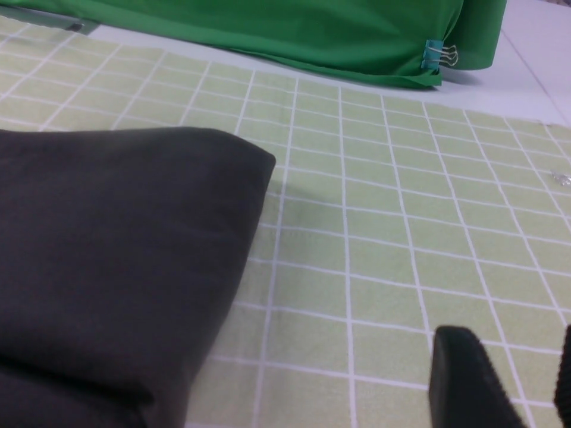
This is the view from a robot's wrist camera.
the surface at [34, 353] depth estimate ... 25 cm.
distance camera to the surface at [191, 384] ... 26 cm.
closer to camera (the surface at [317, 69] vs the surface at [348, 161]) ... The surface at [348, 161].
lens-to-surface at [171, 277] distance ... 29 cm.
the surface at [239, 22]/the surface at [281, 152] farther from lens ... The surface at [239, 22].
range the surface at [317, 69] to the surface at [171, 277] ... 43 cm.
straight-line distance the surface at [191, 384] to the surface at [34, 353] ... 7 cm.
